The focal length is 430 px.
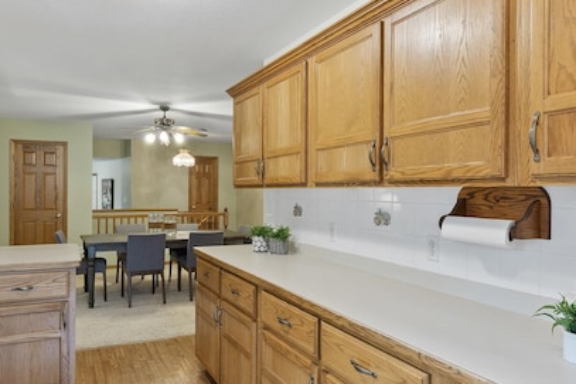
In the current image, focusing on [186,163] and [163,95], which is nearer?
[163,95]

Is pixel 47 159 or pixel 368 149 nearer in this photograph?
pixel 368 149

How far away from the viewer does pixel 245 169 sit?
317 centimetres

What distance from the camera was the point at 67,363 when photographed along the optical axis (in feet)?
8.39

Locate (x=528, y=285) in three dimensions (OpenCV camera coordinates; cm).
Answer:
(87, 34, 163)

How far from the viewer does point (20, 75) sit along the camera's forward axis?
3.75 m

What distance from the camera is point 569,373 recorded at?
1091 millimetres

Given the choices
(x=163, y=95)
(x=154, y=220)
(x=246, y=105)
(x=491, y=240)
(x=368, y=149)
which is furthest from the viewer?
(x=154, y=220)

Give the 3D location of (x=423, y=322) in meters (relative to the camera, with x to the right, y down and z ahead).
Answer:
(0.45, 0.44, 1.48)

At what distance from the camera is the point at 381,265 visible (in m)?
2.28

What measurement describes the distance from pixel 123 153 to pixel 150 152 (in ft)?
2.85

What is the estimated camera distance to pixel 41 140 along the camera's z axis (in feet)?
20.3

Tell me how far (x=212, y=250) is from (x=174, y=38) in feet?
4.97

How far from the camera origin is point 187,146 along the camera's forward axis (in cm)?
891

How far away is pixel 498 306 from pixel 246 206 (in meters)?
7.56

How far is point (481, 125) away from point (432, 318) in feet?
2.20

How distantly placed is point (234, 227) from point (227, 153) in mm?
1648

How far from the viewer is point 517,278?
1.67m

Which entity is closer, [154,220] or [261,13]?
[261,13]

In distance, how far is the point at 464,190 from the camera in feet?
6.09

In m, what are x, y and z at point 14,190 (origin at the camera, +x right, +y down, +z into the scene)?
(-4.08, -0.02, 6.08)

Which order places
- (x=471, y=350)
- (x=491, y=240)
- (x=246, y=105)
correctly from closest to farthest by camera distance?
(x=471, y=350) → (x=491, y=240) → (x=246, y=105)

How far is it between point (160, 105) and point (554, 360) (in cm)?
474
